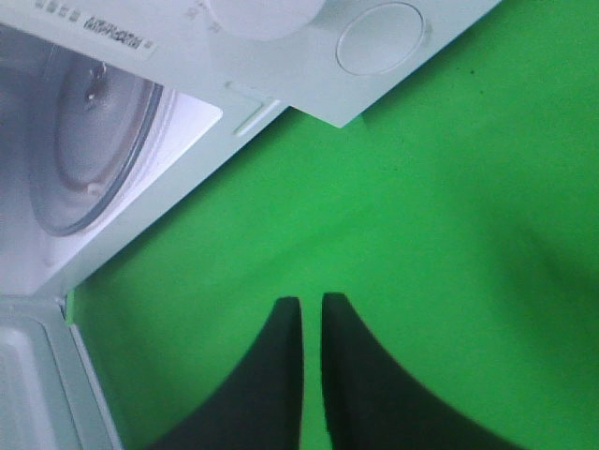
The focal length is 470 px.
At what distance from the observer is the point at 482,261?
0.184 m

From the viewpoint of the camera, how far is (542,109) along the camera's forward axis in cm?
18.0

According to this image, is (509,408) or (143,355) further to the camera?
(143,355)

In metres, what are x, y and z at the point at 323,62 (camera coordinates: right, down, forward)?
(0.009, -0.056, 0.181)

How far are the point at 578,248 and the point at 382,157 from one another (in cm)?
9.3

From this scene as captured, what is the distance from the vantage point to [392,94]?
230 mm

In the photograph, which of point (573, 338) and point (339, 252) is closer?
point (573, 338)

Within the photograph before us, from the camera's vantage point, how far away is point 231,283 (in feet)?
0.929

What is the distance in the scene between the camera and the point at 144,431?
0.313 metres

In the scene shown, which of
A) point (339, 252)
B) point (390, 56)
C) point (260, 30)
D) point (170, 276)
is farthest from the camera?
point (170, 276)

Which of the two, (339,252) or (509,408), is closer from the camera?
(509,408)

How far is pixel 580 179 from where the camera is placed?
0.546 feet

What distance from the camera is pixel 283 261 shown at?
258 mm

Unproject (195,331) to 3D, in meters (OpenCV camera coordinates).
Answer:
(-0.067, 0.079, 0.298)

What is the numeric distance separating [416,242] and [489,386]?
6.3 cm

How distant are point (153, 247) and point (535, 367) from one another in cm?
27.0

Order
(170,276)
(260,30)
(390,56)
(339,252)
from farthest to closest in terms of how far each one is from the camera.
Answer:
(170,276)
(339,252)
(390,56)
(260,30)

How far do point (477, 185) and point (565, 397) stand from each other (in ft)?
0.267

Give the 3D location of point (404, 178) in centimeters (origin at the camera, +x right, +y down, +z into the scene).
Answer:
(4.8, -1.3, 21.6)

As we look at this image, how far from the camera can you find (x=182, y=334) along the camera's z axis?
30.7 cm

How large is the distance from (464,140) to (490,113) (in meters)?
0.014

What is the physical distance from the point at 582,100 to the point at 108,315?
1.143ft

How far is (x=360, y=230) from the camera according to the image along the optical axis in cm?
22.7
